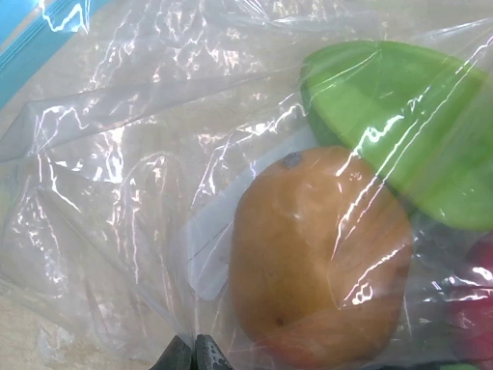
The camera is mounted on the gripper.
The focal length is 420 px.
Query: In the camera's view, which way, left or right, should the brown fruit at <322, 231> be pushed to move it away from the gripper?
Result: Right
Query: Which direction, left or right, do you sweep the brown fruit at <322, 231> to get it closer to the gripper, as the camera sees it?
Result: Left
